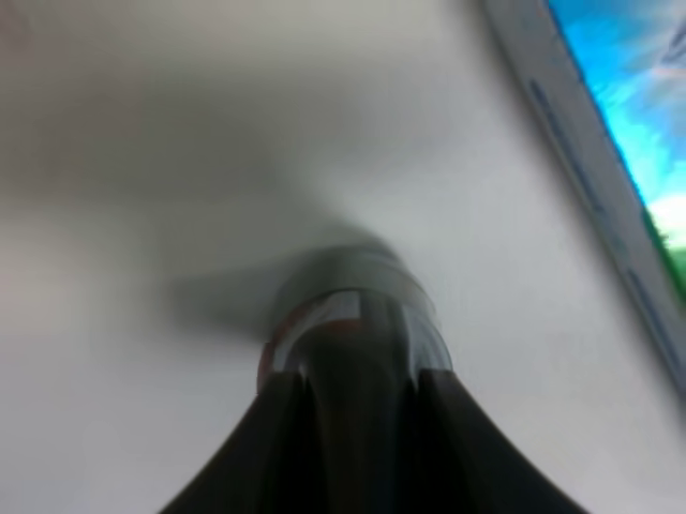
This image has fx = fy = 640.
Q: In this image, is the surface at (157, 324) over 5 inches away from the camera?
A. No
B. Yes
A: B
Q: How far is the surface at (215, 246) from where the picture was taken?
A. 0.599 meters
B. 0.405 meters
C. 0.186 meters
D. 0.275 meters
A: C
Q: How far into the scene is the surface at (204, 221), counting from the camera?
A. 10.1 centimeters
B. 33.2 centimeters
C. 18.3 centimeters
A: C
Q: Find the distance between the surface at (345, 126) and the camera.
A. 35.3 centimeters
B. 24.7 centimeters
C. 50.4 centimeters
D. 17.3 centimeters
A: D
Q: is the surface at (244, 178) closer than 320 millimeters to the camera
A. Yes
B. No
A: A
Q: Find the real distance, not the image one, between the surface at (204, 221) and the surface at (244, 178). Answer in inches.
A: 0.7 inches
